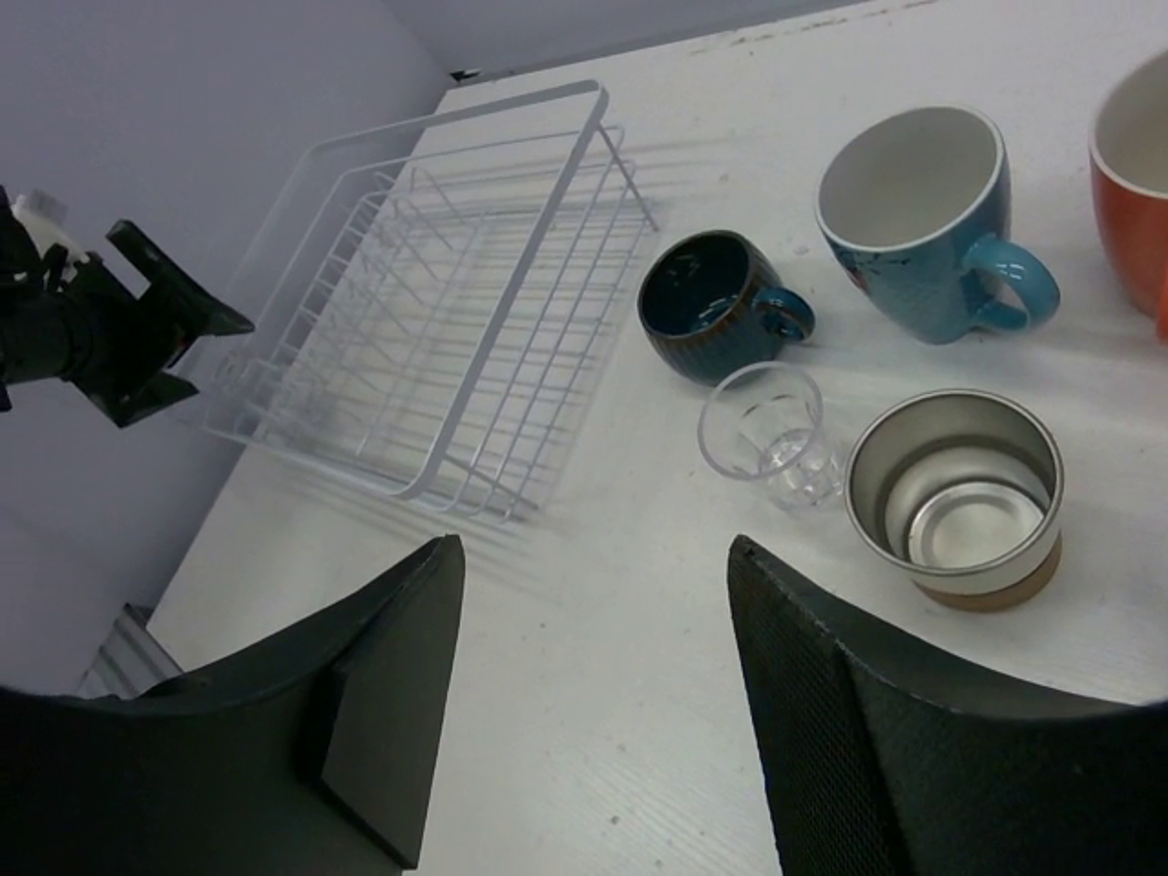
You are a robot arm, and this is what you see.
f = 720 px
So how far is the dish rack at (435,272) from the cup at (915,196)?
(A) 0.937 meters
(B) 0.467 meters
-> B
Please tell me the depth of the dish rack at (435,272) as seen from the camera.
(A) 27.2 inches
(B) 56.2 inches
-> A
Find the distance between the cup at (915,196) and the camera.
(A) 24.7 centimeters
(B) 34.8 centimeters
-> B
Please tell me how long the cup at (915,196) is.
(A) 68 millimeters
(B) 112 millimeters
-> B
